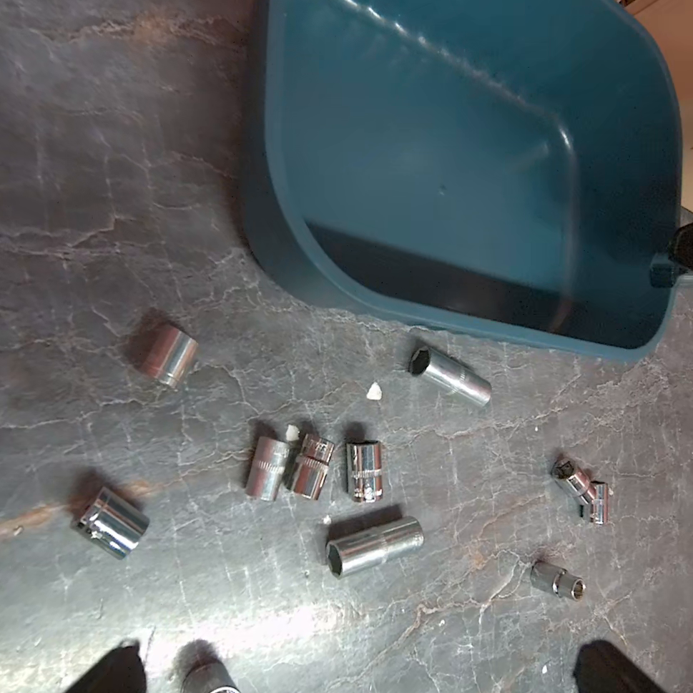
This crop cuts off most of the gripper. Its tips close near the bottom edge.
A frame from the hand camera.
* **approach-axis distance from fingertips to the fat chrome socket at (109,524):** 0.068 meters
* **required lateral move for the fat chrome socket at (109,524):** Left
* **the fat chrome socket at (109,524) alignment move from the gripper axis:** Left by 0.086 meters and down by 0.025 meters
